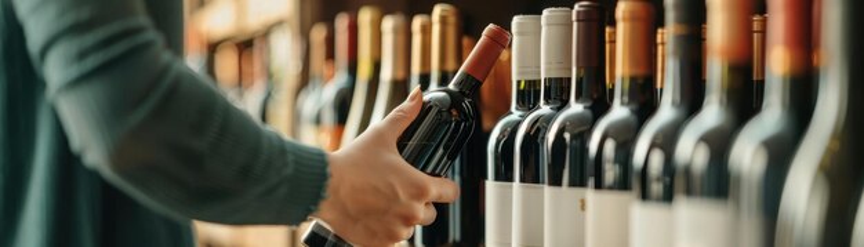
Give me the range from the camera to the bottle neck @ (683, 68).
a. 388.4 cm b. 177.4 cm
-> b
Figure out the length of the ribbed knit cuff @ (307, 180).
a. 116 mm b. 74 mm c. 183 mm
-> b
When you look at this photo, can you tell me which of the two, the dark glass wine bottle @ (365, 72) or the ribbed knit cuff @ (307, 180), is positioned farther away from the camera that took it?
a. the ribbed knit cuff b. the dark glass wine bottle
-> b
